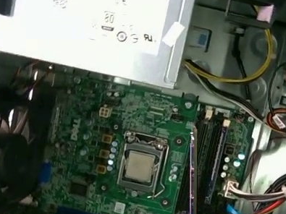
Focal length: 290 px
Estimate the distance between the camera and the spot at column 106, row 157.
335 millimeters
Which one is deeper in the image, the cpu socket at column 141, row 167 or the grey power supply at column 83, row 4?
The cpu socket
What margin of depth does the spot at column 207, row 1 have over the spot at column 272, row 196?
43 millimeters
